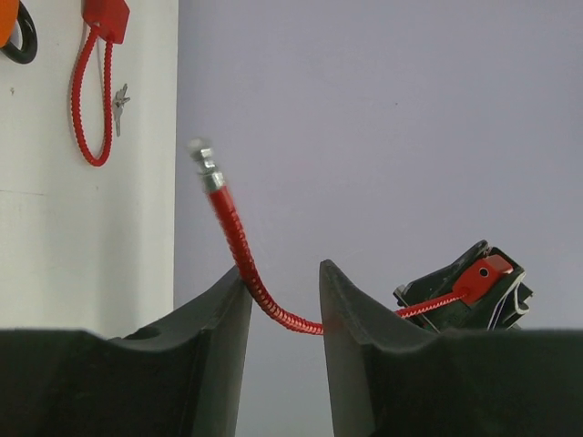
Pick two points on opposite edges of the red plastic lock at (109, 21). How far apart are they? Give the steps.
Physical size ≈ 3.3 cm
Endpoints: (86, 21), (127, 21)
Apparent size = 127 - 86 = 41 px
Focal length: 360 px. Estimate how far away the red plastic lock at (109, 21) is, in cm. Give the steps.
Depth = focal length × physical size / apparent size = 360 × 3.3 / 41 = 29.0 cm
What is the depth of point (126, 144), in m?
0.350
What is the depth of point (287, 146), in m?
0.630
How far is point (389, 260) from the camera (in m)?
0.649
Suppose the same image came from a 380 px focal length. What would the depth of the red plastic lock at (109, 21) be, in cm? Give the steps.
Depth = focal length × physical size / apparent size = 380 × 3.3 / 41 = 30.6 cm
